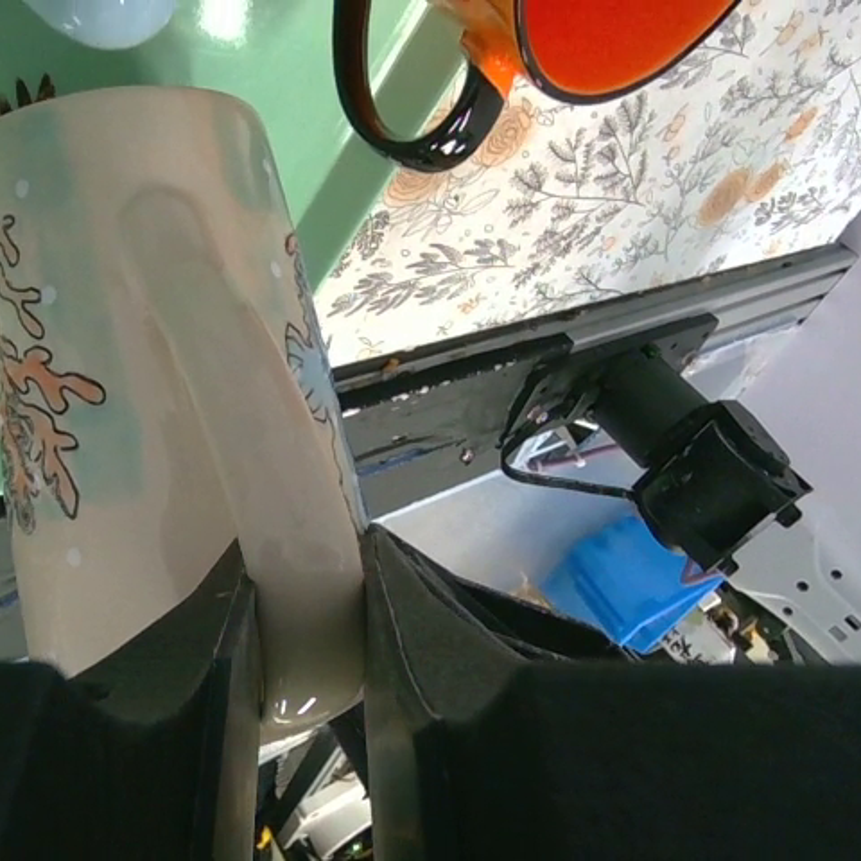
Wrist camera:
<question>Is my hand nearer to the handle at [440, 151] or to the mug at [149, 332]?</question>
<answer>The mug</answer>
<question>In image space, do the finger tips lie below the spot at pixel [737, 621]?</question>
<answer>No</answer>
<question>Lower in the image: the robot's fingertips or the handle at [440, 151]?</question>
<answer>The robot's fingertips</answer>
